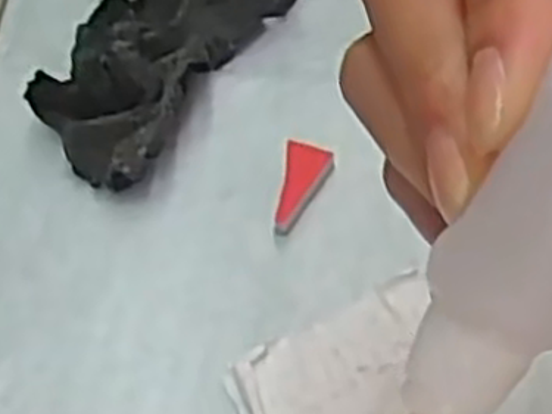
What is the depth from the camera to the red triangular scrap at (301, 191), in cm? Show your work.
Edges: (300, 140), (284, 236)
Actual span across the view ≈ 3.1 cm
Span in pixels = √((300 − 284)² + (236 − 140)²) = 97 px
Focal length ≈ 1090 px
Depth = focal length × actual span ÷ span in pixels = 1090 × 3.1 ÷ 97 = 34.8 cm
